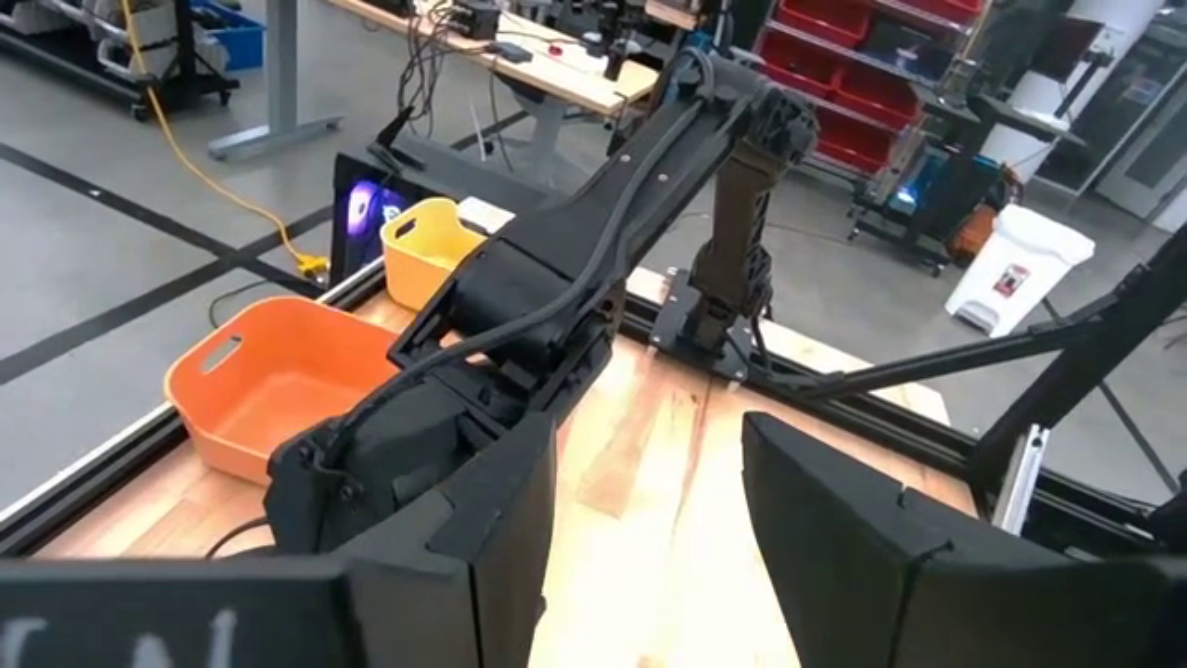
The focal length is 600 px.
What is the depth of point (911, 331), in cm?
297.3
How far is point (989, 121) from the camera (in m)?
3.34
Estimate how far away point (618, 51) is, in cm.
214.1
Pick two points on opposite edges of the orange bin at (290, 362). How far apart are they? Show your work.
Actual span ≈ 15.0 cm
Edges: (195, 444), (349, 313)
Span in the image = √((349 − 195)² + (444 − 313)²) = 202 px
